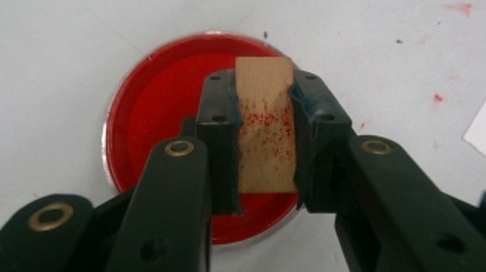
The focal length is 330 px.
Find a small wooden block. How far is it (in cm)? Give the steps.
Position in the image: (263, 72)
Edges: (264, 57), (266, 190)
Span in the image = √((266 - 264)² + (190 - 57)²) = 133 px
True span ≈ 4.0 cm
Distance = focal length · true span / span in the image = 330 · 4.0 / 133 = 9.9 cm
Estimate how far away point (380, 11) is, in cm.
14.2
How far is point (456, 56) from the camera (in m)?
0.138
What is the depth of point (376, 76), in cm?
13.6
